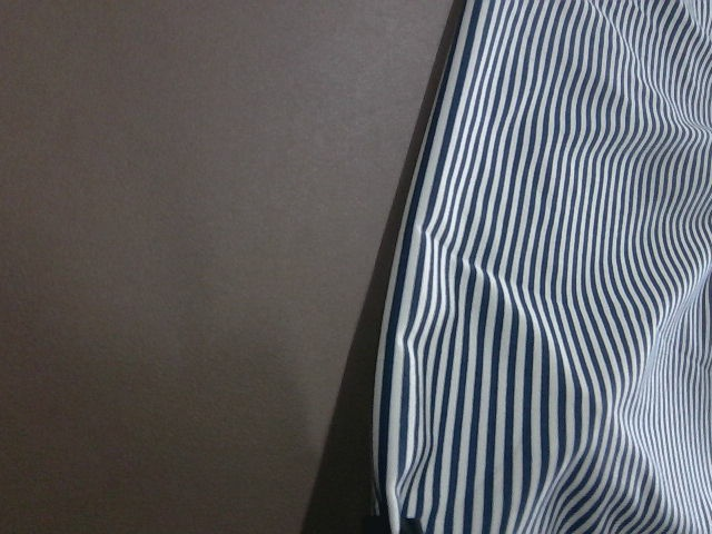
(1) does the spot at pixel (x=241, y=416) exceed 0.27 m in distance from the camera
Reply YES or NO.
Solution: NO
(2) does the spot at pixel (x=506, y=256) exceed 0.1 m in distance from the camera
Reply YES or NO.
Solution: YES
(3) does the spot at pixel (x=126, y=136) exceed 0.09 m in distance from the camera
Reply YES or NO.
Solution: YES
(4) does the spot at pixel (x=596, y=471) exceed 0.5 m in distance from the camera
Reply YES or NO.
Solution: NO
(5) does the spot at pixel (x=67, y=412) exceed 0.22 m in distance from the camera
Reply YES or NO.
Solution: NO
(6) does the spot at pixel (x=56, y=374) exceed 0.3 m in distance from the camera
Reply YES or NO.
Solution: NO
